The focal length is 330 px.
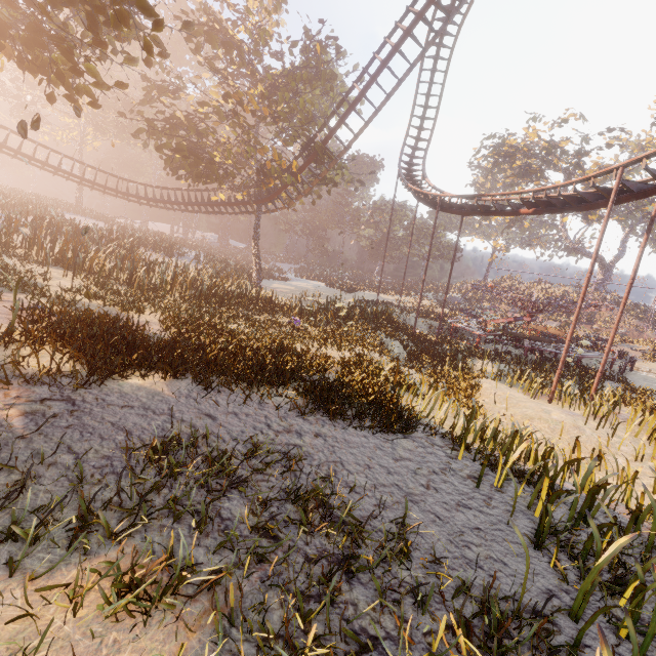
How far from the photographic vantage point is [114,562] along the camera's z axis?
2.67m

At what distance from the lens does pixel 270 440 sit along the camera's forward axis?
538 centimetres

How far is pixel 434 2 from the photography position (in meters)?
16.9

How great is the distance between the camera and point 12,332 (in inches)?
233

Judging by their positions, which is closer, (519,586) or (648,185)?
(519,586)

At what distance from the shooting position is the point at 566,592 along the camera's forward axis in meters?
3.82

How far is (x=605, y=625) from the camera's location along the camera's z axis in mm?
3512

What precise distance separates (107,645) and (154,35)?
46.3ft

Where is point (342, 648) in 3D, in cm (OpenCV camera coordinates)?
(12, 258, 264)

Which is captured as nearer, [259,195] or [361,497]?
[361,497]

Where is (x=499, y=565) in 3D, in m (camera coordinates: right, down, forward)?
(2.08, 2.88, 3.98)

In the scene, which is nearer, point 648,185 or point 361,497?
point 361,497

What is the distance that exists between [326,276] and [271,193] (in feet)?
99.0

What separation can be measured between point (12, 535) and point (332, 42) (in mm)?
32453

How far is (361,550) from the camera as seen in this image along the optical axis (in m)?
3.66

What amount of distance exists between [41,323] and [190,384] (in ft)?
11.3

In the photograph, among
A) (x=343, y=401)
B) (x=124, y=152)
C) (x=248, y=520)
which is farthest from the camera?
(x=124, y=152)

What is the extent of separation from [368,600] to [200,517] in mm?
1881

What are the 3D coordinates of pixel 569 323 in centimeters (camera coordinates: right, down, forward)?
(3027, -58, 4112)

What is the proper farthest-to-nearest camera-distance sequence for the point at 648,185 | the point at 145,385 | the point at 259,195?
the point at 259,195, the point at 648,185, the point at 145,385

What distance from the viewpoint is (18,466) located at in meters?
3.49

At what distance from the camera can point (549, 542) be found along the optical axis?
4.23m

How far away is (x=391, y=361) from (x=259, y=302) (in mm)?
9448
